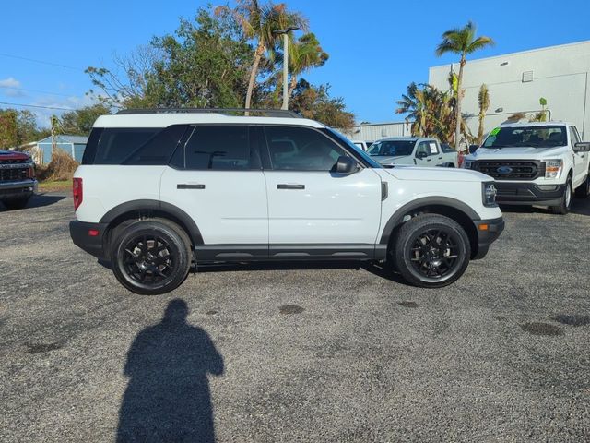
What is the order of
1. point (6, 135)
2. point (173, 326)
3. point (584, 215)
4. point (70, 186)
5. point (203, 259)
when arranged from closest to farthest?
point (173, 326)
point (203, 259)
point (584, 215)
point (70, 186)
point (6, 135)

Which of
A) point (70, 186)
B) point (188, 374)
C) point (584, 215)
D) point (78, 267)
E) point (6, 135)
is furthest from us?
point (6, 135)

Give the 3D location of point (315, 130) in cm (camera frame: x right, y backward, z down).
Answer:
(22, -504, -98)

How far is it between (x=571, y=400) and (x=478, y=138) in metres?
33.3

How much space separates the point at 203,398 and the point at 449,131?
112 ft

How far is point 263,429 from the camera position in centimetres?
261

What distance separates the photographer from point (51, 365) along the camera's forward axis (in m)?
3.43

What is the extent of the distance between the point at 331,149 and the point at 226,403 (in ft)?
9.76

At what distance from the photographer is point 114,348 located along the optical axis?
3.70 m

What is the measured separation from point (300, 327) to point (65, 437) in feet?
6.66

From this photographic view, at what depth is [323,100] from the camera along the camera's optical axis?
38969mm

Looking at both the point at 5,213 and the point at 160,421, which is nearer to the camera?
the point at 160,421

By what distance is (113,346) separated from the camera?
3.74 metres

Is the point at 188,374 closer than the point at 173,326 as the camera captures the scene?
Yes

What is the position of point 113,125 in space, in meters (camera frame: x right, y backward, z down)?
(-1.91, -4.93, -1.01)

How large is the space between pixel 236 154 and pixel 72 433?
10.2ft

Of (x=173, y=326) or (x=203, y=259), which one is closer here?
(x=173, y=326)

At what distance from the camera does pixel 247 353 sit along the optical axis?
11.8 ft

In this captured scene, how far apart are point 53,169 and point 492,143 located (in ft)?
69.0

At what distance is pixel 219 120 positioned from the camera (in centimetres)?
500

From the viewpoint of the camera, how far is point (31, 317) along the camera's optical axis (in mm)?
4414

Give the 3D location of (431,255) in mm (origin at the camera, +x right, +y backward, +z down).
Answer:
(1488, -5078, 366)

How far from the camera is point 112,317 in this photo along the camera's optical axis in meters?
4.37
